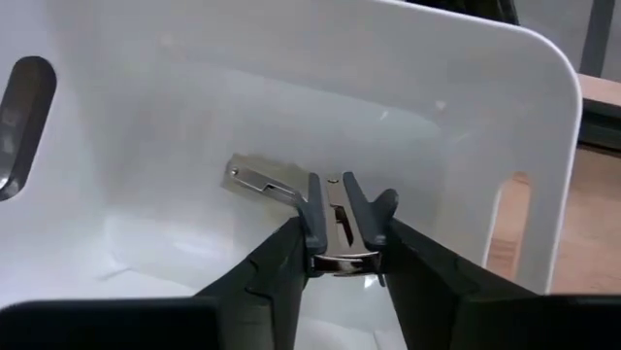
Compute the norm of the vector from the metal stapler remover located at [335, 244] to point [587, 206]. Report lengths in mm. around 159 mm
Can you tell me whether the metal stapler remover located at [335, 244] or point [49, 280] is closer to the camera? the metal stapler remover located at [335, 244]
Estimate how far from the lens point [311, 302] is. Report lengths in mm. around 168 mm
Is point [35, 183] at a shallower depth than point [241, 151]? yes
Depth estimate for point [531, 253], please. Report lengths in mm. around 99 mm
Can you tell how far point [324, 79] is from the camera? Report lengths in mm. around 168 mm
